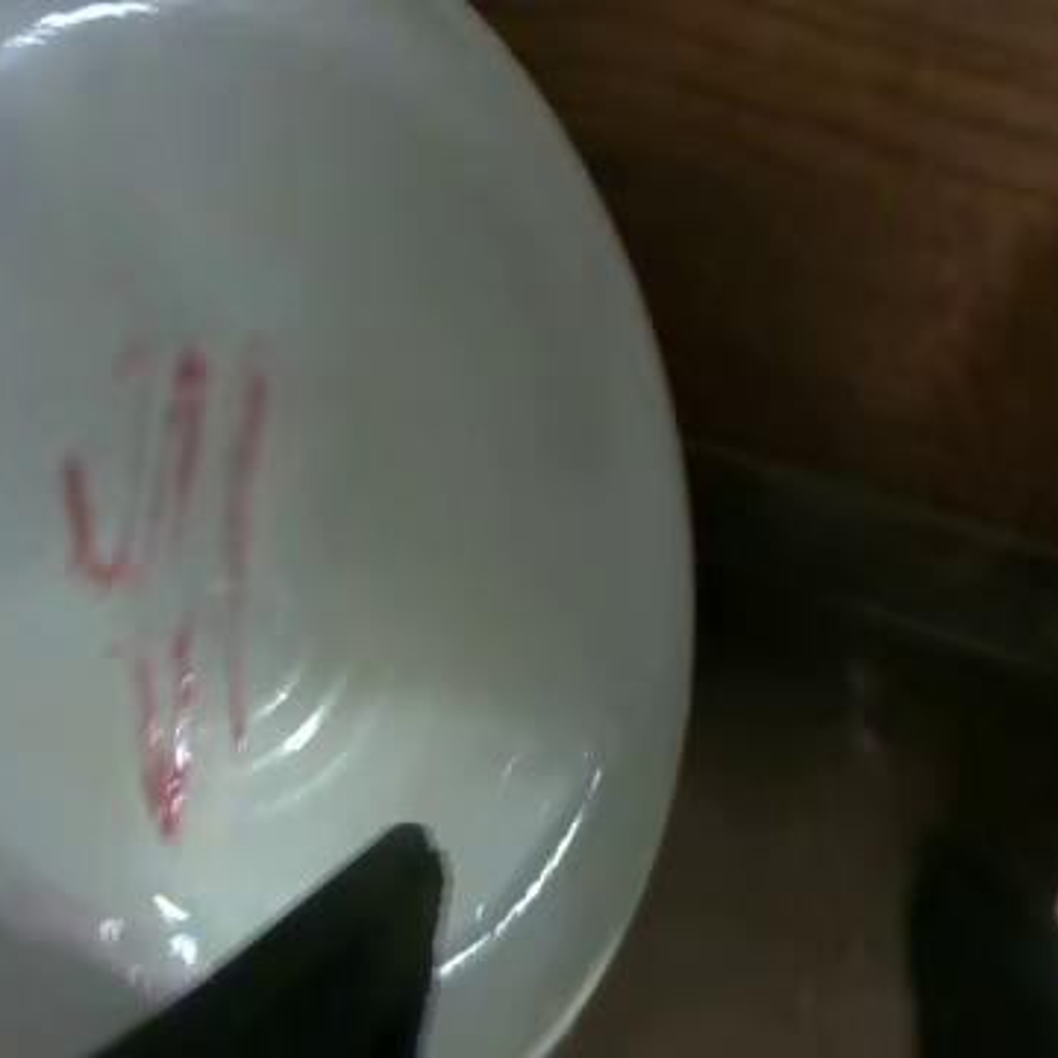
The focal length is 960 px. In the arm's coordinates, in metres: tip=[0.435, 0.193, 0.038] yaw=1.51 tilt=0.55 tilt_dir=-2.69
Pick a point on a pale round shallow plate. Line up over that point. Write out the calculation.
Pale round shallow plate: pixel (216, 539)
Going straight down, the gripper lands at: (755, 783)
Gap right in the image ≈ -0.075 m
Gap up in the image ≈ 0.034 m
Image right, in the arm's axes = (cos(yaw), sin(yaw)) = (cos(1.51), sin(1.51)) = (0.061, 0.998)
Image up, in the arm's axes = (-sin(yaw), cos(yaw)) = (-0.998, 0.061)
Move = gap right * image right + gap up * image up = -0.075 * (0.061, 0.998) + 0.034 * (-0.998, 0.061) = (-0.039, -0.073) m
New position = tip + move = (0.435, 0.193) + (-0.039, -0.073) = (0.396, 0.120) m
Distance to move = sqrt((-0.039)^2 + (-0.073)^2) = 0.083 m
Already lined up (within 0.02 m)? 0.083 >= 0.02, so no
